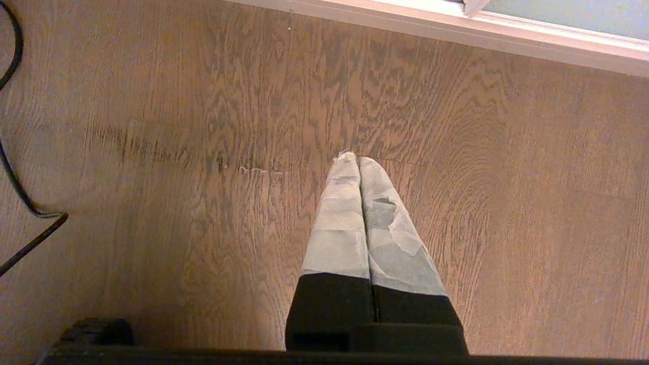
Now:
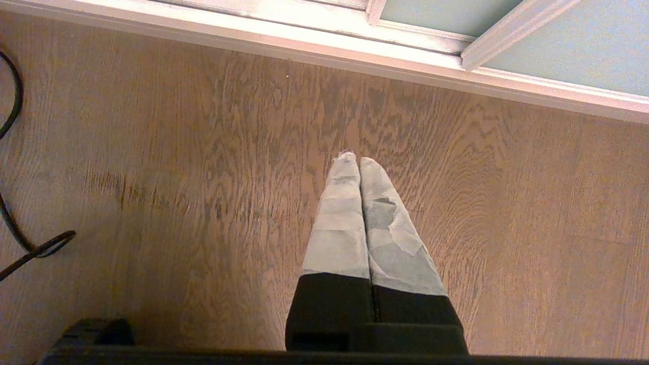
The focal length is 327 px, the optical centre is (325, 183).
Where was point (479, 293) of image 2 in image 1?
[482, 248]
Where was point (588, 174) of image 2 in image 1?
[591, 128]
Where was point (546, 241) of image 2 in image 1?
[549, 196]
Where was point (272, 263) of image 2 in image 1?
[274, 217]
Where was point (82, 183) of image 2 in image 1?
[83, 135]
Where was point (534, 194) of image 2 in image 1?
[537, 148]
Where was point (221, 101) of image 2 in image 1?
[223, 53]
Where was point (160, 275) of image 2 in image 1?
[161, 229]
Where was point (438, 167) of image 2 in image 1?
[440, 120]
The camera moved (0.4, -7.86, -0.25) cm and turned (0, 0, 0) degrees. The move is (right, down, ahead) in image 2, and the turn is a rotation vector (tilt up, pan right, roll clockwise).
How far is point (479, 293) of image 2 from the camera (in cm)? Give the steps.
In image 1: (482, 248)
Lens distortion: small
Corrected for the turn = (482, 248) rotated by (0, 0, 0) degrees = (482, 248)
Parallax in y = 248 - 293 = -45 px
Pixels from centre = 248 - 183 = 65 px
Depth = (focal length · move down - pixels from centre · move ahead) / parallax = (327 · (-7.86) - 65 · (-0.25)) / (-45) = (-2570.22 - (-16.25)) / (-45) = -2553.97 / (-45) = 56.8 cm
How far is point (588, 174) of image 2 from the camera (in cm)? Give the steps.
In image 1: (591, 128)
Lens distortion: small
Corrected for the turn = (591, 128) rotated by (0, 0, 0) degrees = (591, 128)
Parallax in y = 128 - 174 = -46 px
Pixels from centre = 128 - 183 = -55 px
Depth = (focal length · move down - pixels from centre · move ahead) / parallax = (327 · (-7.86) - (-55) · (-0.25)) / (-46) = (-2570.22 - 13.75) / (-46) = -2583.97 / (-46) = 56.2 cm
